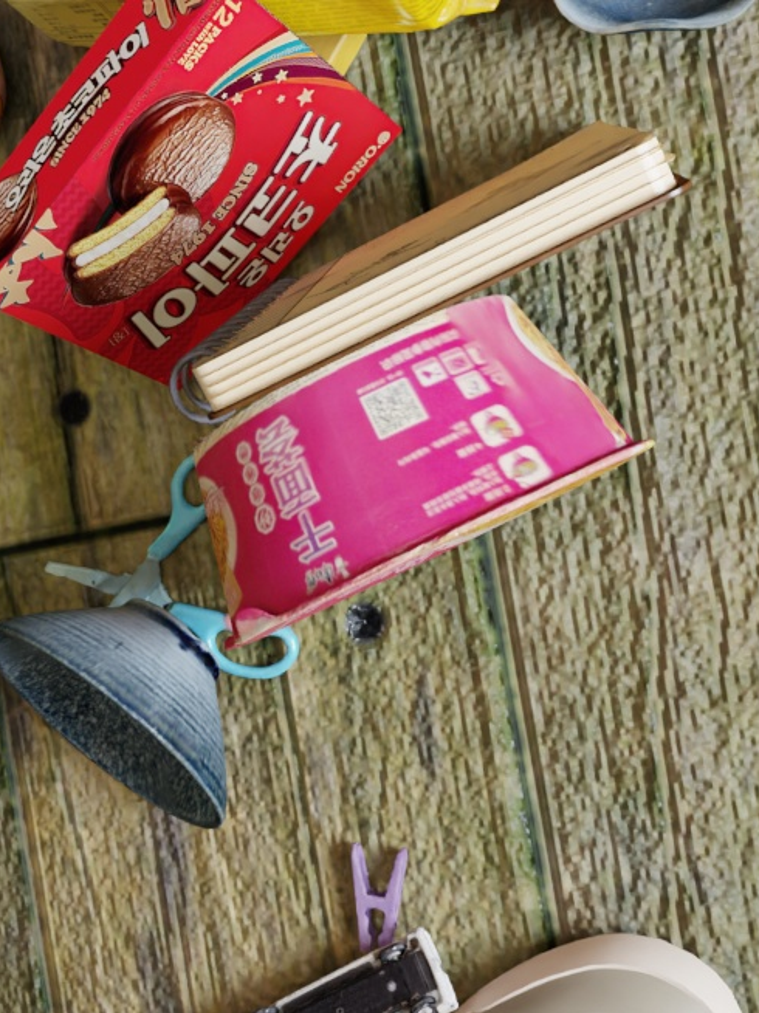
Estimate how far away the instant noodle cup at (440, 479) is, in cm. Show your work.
Edge pixels: (234, 644), (650, 441)
Physical size across the line of sight ≈ 17.9 cm
Apparent size = √((650 - 234)² + (644 - 441)²) = 463 px
Focal length ≈ 1420 px
Depth = focal length × physical size / apparent size = 1420 × 17.9 / 463 = 54.9 cm
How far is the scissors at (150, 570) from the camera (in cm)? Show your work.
Edge pixels: (170, 486), (298, 656)
Physical size across the line of sight ≈ 10.0 cm
Apparent size = √((298 - 170)² + (656 - 486)²) = 213 px
Depth = focal length × physical size / apparent size = 1420 × 10.0 / 213 = 66.7 cm
